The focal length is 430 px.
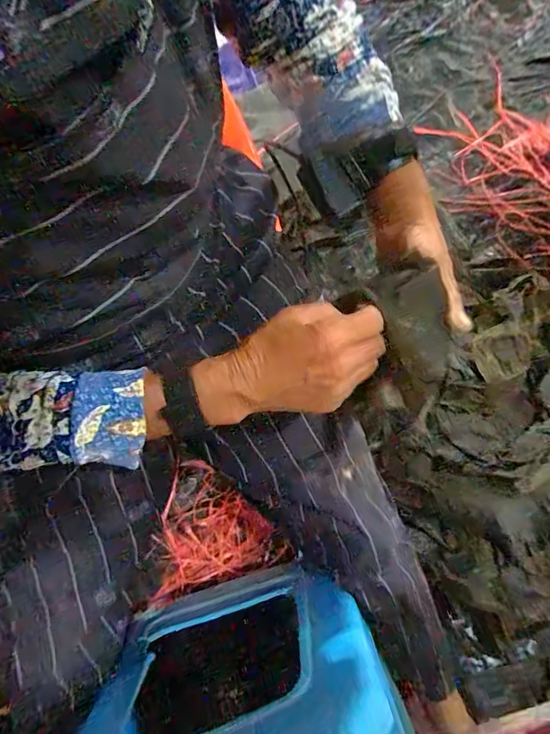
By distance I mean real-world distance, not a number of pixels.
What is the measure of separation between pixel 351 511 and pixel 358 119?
0.367 metres

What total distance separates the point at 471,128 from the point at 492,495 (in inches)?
28.68

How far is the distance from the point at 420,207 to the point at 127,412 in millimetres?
276

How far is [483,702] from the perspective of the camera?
67.0 cm

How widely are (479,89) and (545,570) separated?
920mm

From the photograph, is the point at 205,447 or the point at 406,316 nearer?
the point at 406,316

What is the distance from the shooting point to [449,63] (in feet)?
3.075

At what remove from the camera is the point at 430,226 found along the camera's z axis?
0.341m

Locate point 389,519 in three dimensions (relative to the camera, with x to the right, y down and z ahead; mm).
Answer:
(127, 169, 475)

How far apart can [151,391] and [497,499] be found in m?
0.555

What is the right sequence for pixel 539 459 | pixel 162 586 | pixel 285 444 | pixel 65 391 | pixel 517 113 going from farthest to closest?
pixel 517 113 > pixel 162 586 > pixel 539 459 > pixel 285 444 > pixel 65 391

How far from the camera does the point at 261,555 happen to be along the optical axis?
700mm

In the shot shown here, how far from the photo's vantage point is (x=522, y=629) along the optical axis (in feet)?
2.170

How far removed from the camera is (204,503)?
726 millimetres

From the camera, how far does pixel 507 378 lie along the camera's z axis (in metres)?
0.695

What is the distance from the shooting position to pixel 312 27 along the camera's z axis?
0.324 m

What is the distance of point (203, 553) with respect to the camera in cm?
70.4

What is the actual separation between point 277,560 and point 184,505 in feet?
0.590

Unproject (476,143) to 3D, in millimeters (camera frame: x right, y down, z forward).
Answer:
(412, -456, 875)

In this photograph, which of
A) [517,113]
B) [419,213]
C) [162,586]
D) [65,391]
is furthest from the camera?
[517,113]

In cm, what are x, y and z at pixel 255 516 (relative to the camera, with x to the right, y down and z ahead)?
(-3.3, 25.1, 71.7)

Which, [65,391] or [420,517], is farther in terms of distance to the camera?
[420,517]

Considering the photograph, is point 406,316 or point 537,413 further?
point 537,413
